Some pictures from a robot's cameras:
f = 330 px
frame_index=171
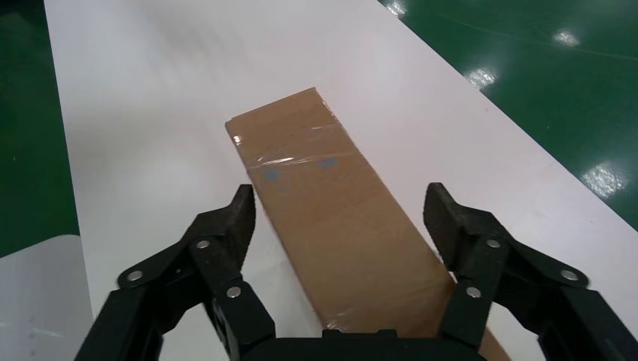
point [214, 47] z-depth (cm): 56
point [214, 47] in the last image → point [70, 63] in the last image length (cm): 25
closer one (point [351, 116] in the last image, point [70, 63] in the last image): point [351, 116] in the last image
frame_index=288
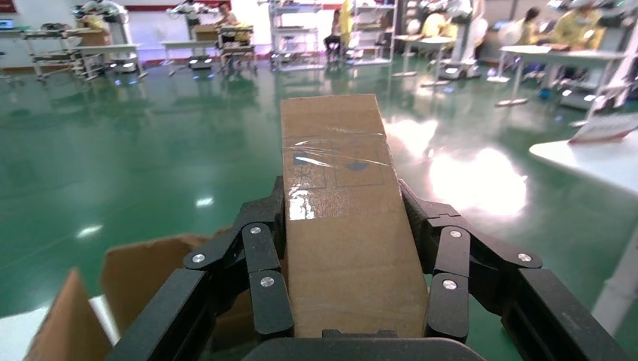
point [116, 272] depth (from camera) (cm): 37
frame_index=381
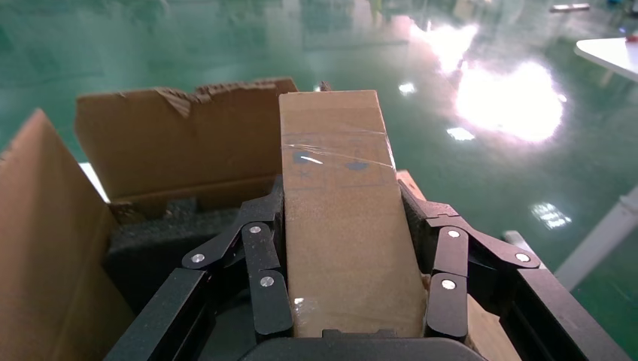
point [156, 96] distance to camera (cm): 36
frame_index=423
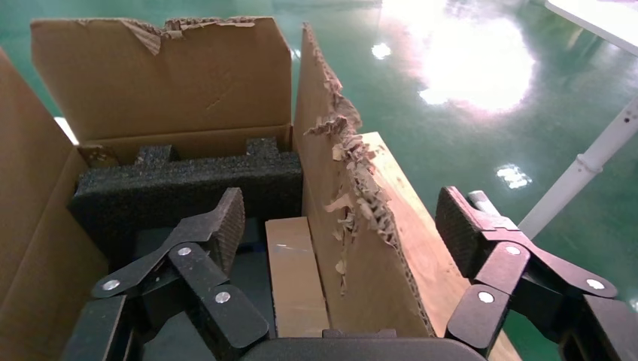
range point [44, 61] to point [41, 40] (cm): 2
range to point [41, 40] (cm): 31
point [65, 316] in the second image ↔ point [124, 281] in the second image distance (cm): 8
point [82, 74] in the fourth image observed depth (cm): 34
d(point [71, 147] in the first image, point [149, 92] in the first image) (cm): 14
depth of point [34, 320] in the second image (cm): 51
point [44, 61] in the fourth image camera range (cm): 32
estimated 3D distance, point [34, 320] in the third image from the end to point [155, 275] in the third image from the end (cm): 29
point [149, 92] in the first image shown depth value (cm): 52
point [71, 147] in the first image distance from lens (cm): 48
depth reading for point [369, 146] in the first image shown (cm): 44
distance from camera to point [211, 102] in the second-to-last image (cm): 38
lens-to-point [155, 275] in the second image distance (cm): 39
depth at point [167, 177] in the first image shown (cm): 44
